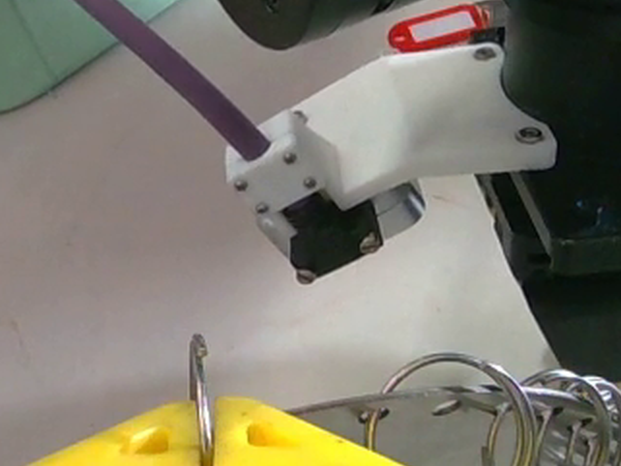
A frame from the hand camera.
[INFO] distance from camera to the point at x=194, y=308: 31.3 cm.
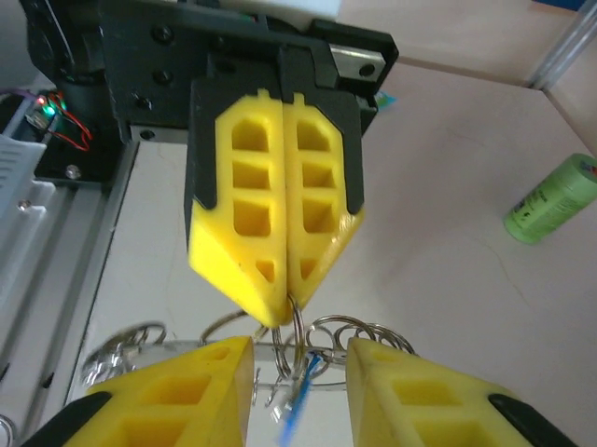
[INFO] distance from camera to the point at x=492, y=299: 38.1 cm.
